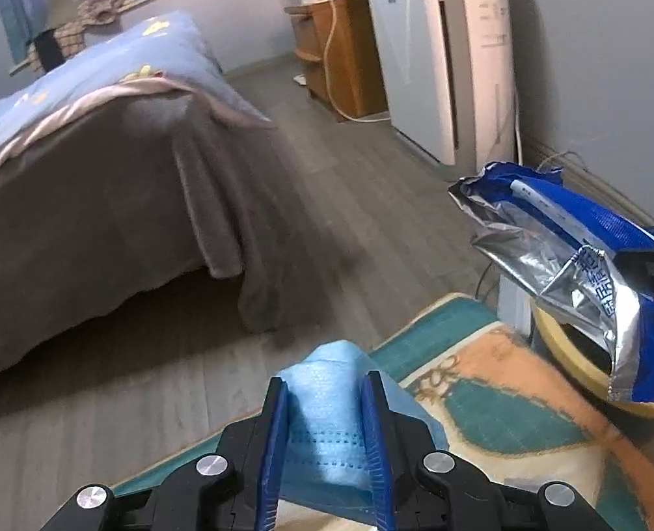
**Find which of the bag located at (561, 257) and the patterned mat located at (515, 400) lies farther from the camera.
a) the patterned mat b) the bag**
a

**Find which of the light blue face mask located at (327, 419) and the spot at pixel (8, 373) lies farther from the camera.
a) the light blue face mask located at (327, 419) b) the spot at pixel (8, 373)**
b

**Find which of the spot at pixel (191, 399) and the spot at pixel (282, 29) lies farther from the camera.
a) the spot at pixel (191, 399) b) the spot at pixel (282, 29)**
b

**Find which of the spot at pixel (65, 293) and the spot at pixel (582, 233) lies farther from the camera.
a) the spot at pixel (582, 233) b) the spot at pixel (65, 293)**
b

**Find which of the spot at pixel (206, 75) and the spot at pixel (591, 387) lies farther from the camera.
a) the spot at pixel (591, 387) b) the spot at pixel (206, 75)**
b

